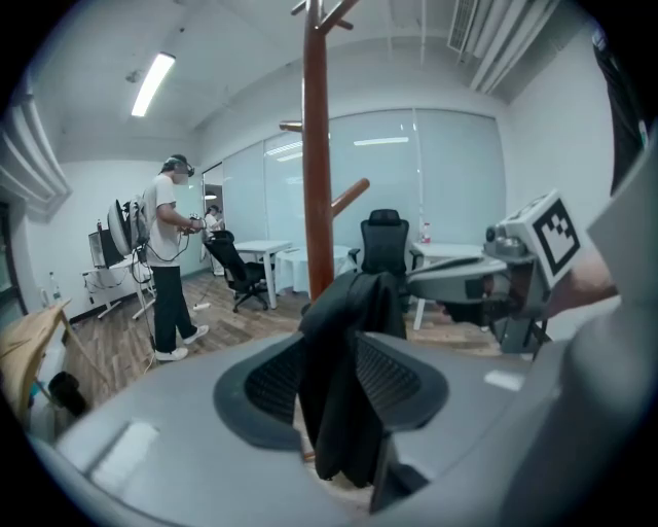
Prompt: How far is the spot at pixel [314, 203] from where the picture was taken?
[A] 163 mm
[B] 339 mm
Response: [A]

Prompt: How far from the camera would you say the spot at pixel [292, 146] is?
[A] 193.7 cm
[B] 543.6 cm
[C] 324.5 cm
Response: [A]

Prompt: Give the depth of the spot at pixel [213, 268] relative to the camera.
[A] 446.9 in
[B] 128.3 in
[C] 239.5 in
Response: [B]

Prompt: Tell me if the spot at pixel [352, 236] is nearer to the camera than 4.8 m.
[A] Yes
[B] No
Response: [A]

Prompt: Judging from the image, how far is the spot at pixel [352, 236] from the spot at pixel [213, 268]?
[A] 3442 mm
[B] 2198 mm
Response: [A]

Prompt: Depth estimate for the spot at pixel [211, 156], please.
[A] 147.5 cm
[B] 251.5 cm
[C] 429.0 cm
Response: [B]

